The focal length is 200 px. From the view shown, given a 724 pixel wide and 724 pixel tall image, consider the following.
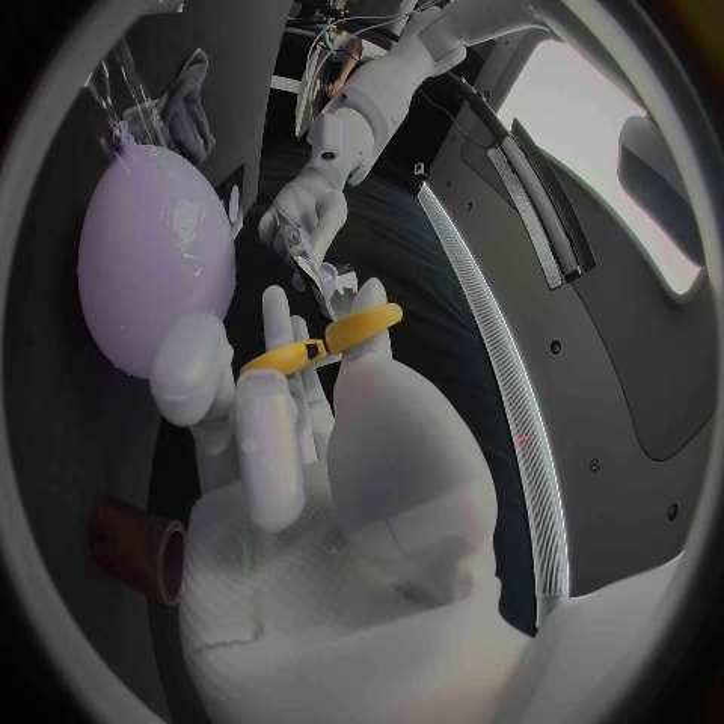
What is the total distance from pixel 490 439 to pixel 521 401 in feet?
1.111

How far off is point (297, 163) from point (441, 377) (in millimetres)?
2065

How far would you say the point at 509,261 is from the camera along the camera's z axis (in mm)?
1228

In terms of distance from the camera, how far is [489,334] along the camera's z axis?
136.0cm

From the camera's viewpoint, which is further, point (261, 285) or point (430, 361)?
point (430, 361)

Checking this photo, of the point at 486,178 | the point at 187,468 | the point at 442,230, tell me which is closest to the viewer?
the point at 187,468

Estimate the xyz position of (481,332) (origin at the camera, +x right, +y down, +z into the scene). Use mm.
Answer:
(992, -180, 1421)

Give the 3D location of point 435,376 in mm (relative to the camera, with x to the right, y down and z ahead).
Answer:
(427, 67, 1050)

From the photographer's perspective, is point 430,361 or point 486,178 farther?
point 486,178

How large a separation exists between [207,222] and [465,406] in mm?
1216

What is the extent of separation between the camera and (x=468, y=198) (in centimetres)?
161.3

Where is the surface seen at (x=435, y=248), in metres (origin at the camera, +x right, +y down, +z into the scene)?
(0.783, -0.897, 1.812)

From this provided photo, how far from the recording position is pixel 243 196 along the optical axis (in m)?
0.482

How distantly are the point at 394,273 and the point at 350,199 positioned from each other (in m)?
0.795

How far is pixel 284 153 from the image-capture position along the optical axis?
1693mm

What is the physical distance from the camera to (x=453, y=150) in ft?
5.893

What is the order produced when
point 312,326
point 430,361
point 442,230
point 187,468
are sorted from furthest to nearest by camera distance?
point 442,230 → point 430,361 → point 312,326 → point 187,468

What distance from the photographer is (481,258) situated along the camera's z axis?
146.9cm

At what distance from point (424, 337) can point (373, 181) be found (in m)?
1.903

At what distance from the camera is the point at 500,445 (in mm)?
1017

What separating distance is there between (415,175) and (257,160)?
2643mm

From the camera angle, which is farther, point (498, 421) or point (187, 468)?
point (498, 421)

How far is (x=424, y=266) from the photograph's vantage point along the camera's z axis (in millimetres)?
1543
